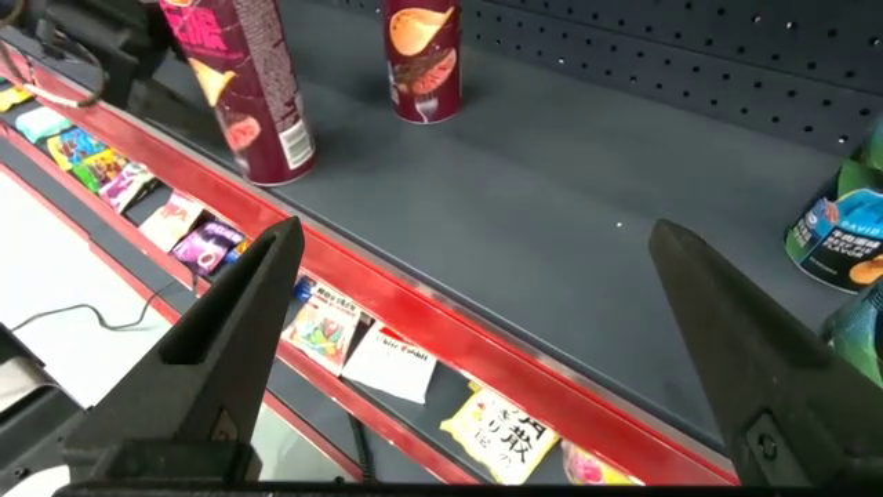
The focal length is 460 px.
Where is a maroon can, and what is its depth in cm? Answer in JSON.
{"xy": [228, 29], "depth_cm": 26.0}
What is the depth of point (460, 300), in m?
0.29
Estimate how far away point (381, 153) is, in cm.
38.5
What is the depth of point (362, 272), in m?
0.31
